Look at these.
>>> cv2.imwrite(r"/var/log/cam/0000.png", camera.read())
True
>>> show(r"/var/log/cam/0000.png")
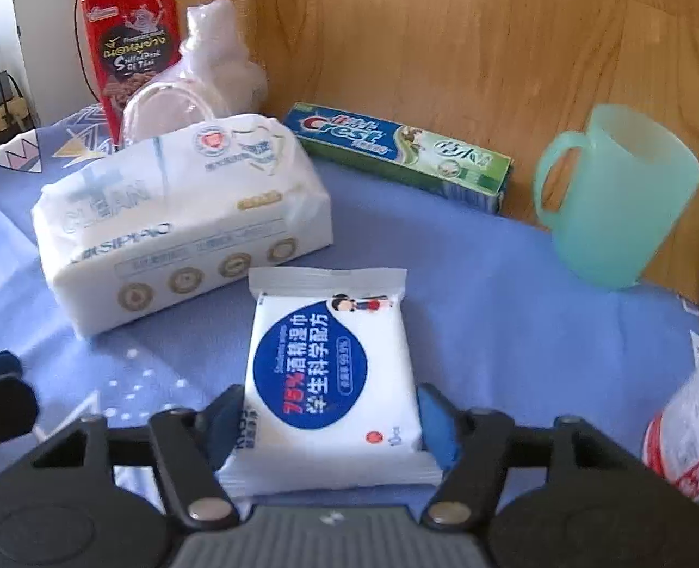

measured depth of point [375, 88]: 14.3 in
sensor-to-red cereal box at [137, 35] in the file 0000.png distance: 11.3 in
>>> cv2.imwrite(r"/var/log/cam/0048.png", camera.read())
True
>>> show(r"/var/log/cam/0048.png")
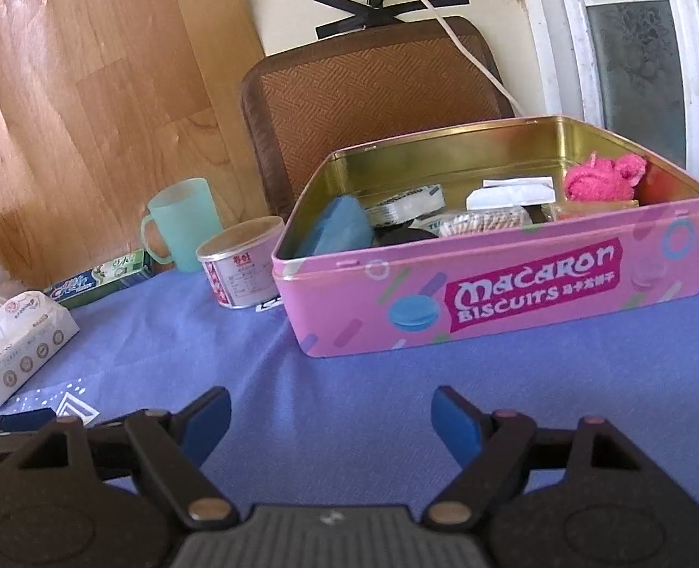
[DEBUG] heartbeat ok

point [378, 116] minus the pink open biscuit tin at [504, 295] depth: 11.4 in
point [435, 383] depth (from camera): 8.6 in
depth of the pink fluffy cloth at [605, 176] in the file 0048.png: 11.7 in
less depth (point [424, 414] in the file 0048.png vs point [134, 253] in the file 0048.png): Point [424, 414] in the file 0048.png
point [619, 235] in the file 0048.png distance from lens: 7.6 in
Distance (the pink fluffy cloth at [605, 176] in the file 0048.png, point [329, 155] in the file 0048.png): 12.2 in
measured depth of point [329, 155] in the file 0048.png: 18.7 in
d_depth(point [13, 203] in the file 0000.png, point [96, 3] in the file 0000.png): 1.9 in
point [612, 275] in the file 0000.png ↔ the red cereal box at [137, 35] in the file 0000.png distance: 17.1 in
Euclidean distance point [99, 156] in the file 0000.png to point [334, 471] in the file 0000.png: 16.2 in
